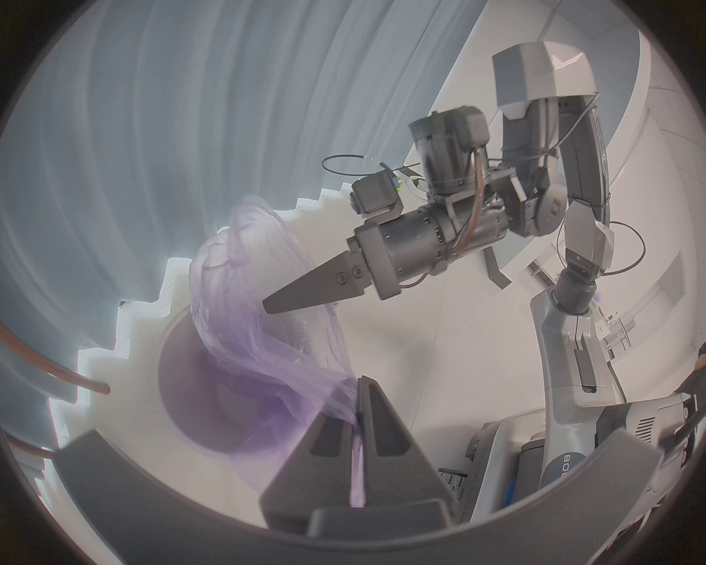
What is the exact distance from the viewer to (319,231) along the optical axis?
810 millimetres

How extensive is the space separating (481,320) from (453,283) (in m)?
0.23

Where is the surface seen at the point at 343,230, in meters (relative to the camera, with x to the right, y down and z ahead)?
(-0.045, -0.244, 0.873)

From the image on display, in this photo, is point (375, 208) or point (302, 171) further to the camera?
point (302, 171)

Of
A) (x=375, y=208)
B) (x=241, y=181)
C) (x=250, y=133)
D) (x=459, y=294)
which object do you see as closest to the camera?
(x=375, y=208)

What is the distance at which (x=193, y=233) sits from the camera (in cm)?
40.5

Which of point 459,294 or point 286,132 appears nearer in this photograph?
point 286,132

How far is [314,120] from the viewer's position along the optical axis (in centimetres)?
51.7

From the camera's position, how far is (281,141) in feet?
1.62

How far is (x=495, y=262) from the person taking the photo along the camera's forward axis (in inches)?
44.69

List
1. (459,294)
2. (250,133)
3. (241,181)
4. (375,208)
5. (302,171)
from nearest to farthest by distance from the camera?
(375,208) < (250,133) < (241,181) < (302,171) < (459,294)

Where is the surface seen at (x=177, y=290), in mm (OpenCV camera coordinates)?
(-514, 22, 436)

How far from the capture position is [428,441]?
1.355 ft

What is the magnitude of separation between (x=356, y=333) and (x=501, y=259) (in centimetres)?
116.9

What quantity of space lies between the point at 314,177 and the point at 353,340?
2.306 feet

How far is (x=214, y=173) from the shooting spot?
1.263 feet

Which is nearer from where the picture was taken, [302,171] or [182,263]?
[182,263]

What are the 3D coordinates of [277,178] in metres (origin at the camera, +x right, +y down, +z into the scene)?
(-0.270, -0.374, 0.604)

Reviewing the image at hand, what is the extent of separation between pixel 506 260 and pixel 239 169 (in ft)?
4.79

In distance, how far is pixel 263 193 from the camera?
2.005 feet

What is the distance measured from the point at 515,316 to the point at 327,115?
4.790 feet

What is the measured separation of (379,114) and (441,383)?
4.133 feet

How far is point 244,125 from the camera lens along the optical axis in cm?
35.7
